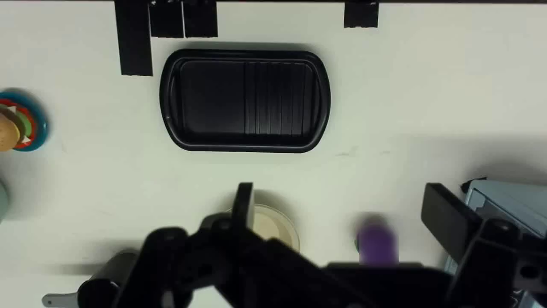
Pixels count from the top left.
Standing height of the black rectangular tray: 1.8 cm
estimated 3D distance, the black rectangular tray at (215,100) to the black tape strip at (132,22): 16.7 cm
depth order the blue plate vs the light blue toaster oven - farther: the blue plate
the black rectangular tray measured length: 26.5 cm
